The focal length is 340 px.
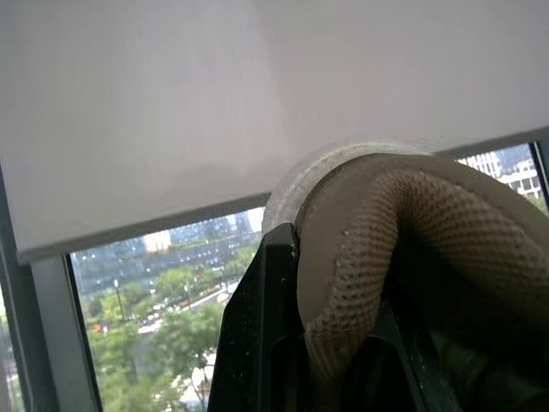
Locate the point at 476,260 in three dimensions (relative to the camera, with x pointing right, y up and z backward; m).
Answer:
(0.034, -0.009, -0.057)

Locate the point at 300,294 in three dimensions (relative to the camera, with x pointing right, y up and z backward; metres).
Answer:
(0.005, -0.016, -0.063)

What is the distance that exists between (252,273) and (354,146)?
0.170 feet

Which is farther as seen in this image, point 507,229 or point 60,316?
point 60,316

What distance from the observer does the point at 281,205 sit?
10.6cm

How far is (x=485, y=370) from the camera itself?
0.234 feet

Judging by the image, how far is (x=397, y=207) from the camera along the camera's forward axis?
61mm

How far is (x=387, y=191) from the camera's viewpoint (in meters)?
0.061

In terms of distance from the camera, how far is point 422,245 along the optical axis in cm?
6.4

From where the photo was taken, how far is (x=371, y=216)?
0.193ft

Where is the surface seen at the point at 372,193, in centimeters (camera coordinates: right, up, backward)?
(1.7, 0.2, -6.0)

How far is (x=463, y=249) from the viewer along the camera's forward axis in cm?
5.8

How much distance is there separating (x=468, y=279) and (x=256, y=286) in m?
0.039

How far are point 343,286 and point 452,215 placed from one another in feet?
0.073

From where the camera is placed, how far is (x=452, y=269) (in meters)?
0.063

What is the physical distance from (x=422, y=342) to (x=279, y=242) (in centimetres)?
3.5

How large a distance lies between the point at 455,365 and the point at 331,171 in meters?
0.052

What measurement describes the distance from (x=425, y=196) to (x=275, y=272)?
0.103ft

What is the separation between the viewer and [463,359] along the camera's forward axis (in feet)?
0.237

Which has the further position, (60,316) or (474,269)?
(60,316)
